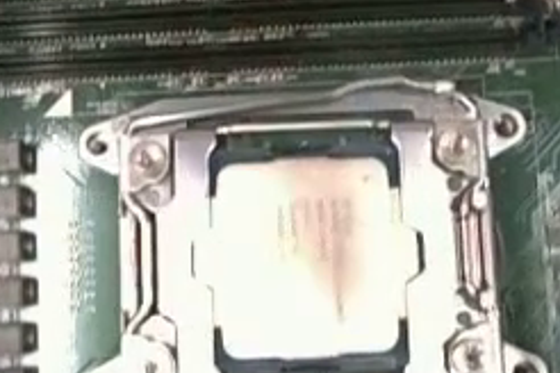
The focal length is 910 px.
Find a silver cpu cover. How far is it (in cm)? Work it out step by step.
Position in the image: (313, 249)
Opposite edges: (122, 266), (495, 248)
Span in pixels = sqrt((495 - 122)^2 + (266 - 248)^2) = 373 px
Physical span: about 8.3 cm
Depth = focal length * physical span / span in pixels = 910 * 8.3 / 373 = 20.2 cm
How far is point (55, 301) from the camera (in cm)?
20.7
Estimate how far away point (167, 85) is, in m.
0.213
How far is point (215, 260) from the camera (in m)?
0.200
